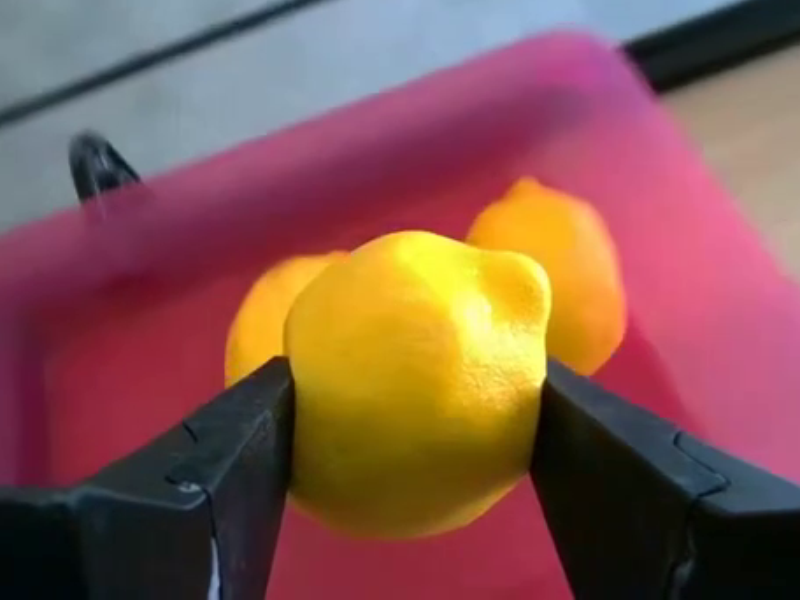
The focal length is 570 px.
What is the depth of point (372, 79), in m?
1.40
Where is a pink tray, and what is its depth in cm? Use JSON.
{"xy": [60, 321], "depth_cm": 23.4}
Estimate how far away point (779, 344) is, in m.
0.20
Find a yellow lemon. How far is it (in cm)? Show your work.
Location: (414, 328)
Opposite edges: (418, 232), (418, 535)
Size in pixels = 535 - 232 = 303 px
Physical size ≈ 5.2 cm
Distance = focal length * physical size / size in pixels = 570 * 5.2 / 303 = 9.8 cm
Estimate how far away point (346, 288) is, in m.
0.10
